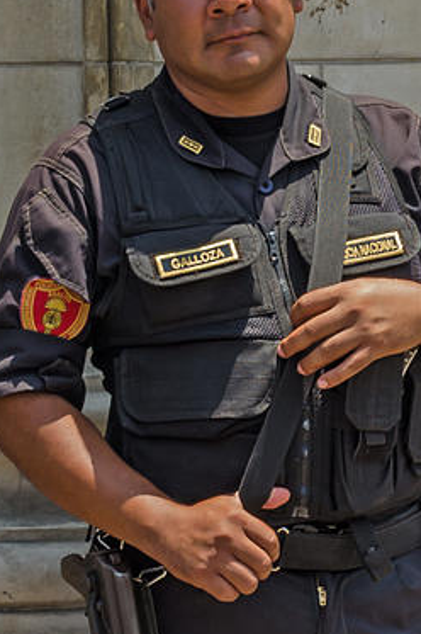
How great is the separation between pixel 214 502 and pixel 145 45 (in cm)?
130

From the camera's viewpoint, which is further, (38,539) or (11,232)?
(38,539)

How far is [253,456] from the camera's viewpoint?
332 centimetres

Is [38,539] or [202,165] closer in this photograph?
[202,165]

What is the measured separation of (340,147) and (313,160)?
0.17 feet

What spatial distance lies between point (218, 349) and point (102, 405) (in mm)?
758

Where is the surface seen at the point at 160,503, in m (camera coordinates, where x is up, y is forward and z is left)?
(-0.29, 3.27, 0.08)

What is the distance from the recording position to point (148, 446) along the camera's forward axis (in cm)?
346

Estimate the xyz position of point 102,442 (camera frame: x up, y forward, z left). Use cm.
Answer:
(-20, 336, 17)

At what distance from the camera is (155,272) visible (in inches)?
132

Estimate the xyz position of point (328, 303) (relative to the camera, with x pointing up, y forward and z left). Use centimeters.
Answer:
(2, 329, -19)

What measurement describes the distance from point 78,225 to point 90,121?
239mm

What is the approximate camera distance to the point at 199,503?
3294mm

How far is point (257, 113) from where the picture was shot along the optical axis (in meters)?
3.53

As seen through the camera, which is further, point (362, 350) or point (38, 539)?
point (38, 539)

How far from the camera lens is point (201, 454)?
3.43m

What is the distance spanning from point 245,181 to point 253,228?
4.3 inches

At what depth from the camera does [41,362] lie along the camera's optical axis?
3.34m

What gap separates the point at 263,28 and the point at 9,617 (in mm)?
1331

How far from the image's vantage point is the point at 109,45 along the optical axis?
165 inches

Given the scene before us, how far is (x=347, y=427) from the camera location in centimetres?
342
